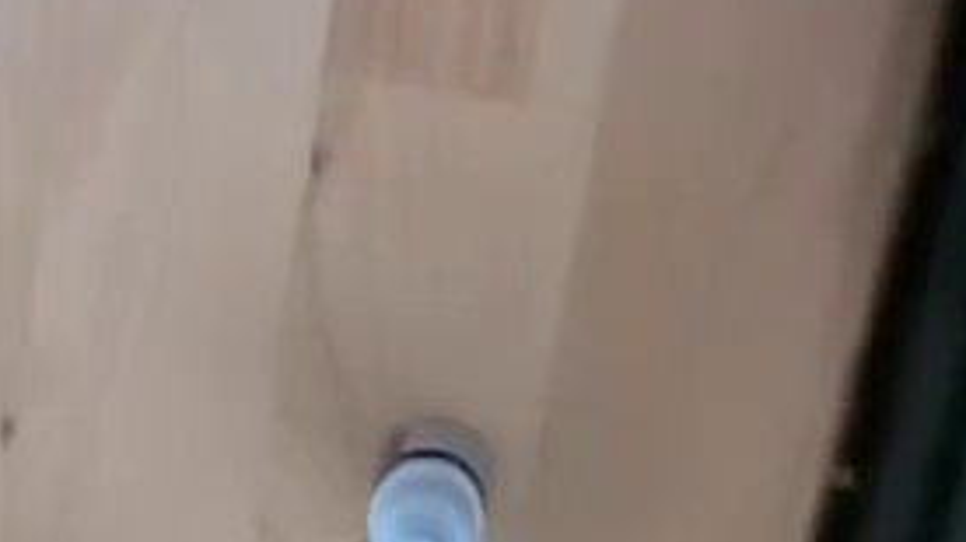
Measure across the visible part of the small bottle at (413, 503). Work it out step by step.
Real size ≈ 1.7 cm
Edges: (373, 502), (484, 507)
Size in the image = √((484 - 373)² + (507 - 502)²) = 111 px
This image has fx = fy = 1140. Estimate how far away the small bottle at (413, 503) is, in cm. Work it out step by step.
Distance = focal length · real size / size in the image = 1140 · 1.7 / 111 = 17.5 cm
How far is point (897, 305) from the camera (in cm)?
19.3
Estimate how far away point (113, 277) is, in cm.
20.3
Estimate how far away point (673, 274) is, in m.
0.195
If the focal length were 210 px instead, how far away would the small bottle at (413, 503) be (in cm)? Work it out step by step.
Distance = focal length · real size / size in the image = 210 · 1.7 / 111 = 3.2 cm
